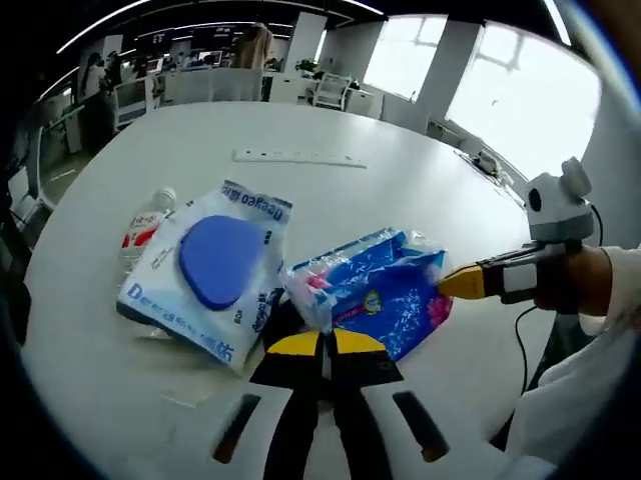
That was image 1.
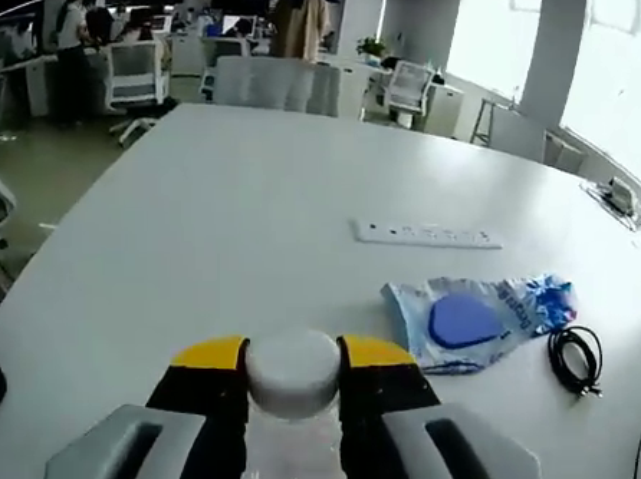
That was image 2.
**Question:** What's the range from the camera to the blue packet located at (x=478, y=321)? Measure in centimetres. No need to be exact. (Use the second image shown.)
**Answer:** 33

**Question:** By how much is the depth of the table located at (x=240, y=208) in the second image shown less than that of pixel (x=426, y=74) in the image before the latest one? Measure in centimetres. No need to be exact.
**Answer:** 167

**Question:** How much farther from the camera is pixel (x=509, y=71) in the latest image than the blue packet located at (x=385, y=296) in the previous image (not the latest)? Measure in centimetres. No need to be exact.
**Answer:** 237

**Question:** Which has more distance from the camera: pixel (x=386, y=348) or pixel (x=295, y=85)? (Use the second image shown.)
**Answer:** pixel (x=295, y=85)

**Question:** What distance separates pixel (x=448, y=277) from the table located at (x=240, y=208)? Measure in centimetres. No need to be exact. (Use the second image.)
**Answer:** 32

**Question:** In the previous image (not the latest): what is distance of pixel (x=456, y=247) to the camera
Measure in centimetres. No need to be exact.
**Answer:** 34

